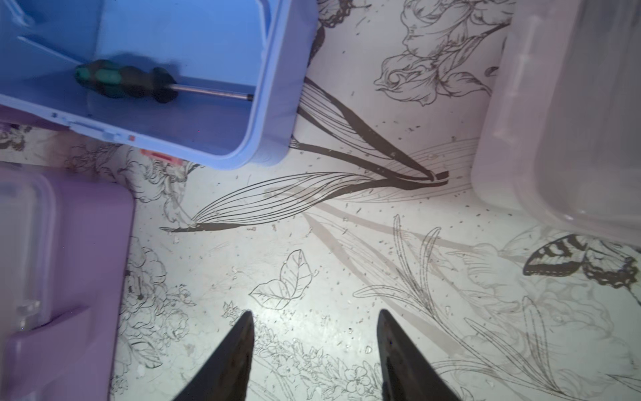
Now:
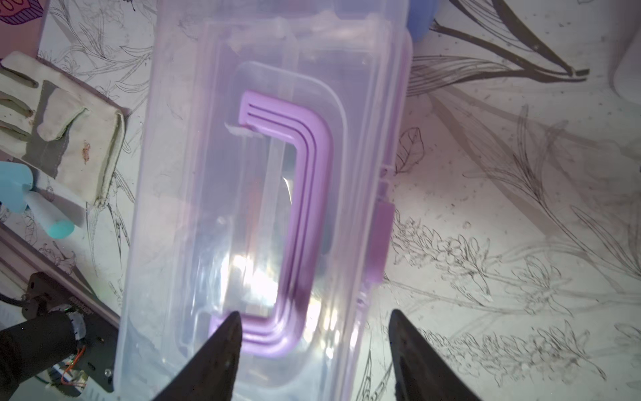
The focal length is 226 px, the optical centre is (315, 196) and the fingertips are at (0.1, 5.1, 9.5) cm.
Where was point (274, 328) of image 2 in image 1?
out of view
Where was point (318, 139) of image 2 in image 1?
out of view
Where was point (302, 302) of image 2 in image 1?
out of view
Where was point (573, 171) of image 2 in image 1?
[458, 281]
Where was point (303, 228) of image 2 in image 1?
out of view
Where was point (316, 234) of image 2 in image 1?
out of view
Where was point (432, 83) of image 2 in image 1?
[304, 202]
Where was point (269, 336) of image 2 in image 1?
out of view
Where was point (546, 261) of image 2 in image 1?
[454, 382]
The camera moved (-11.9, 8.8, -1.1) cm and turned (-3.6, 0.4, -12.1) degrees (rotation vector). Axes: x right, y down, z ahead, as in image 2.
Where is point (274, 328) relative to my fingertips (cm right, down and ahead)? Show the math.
Same point in image 1: out of view, so can't triangulate
Estimated depth ≈ 11.6 cm
Right of the camera ≈ -2.1 cm
Down from the camera ≈ 6.3 cm
From the fingertips = (right, down, depth) - fingertips = (-2.1, 6.3, 11.6) - (0.1, 5.1, 9.5) = (-2.2, 1.2, 2.1) cm
Is that point where the fingertips would close? no
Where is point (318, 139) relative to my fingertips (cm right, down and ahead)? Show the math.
Same point in image 1: out of view, so can't triangulate
Estimated depth ≈ 11.2 cm
Right of the camera ≈ 0.2 cm
Down from the camera ≈ -2.6 cm
From the fingertips = (right, down, depth) - fingertips = (0.2, -2.6, 11.2) - (0.1, 5.1, 9.5) = (0.1, -7.7, 1.7) cm
Is that point where the fingertips would close? no
